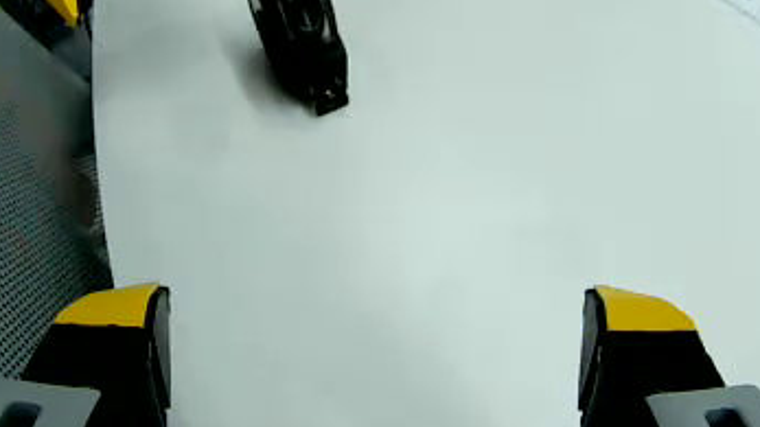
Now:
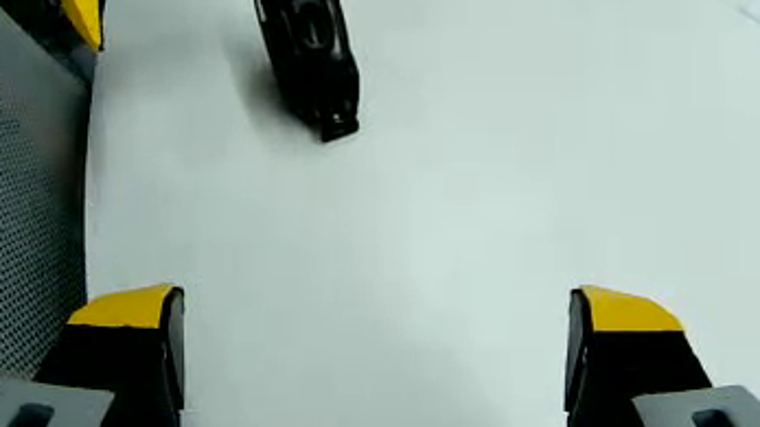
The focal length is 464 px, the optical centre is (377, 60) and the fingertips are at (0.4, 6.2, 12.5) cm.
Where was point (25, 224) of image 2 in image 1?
[39, 218]
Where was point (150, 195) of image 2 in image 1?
[150, 185]
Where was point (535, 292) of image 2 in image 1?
[525, 283]
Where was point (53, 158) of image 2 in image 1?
[63, 154]
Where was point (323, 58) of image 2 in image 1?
[314, 40]
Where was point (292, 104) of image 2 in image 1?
[285, 83]
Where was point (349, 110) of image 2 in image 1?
[340, 86]
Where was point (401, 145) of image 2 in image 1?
[389, 129]
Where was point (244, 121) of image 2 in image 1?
[241, 104]
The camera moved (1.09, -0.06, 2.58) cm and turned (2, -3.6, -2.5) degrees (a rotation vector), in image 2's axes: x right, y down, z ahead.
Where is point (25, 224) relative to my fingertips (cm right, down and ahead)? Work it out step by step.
In image 1: (39, 218)
Lens distortion: too large to triangulate
Depth: about 20.4 cm
Right of the camera: about -20.9 cm
Down from the camera: about 9.8 cm
Offset = (right, down, depth) - fingertips = (-20.9, 9.8, 20.4) - (0.4, 6.2, 12.5) = (-21.3, 3.6, 7.9) cm
If I closed now, would that point be between the fingertips? no
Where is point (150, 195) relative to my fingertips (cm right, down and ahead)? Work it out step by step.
In image 1: (150, 185)
Lens distortion: too large to triangulate
Depth: about 23.8 cm
Right of the camera: about -13.2 cm
Down from the camera: about 7.9 cm
Offset = (right, down, depth) - fingertips = (-13.2, 7.9, 23.8) - (0.4, 6.2, 12.5) = (-13.6, 1.7, 11.3) cm
If I closed now, would that point be between the fingertips? no
